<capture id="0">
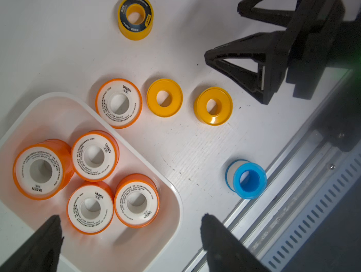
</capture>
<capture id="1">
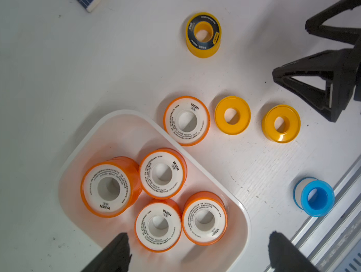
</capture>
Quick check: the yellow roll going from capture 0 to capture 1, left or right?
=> right
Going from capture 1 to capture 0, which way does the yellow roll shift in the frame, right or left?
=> left
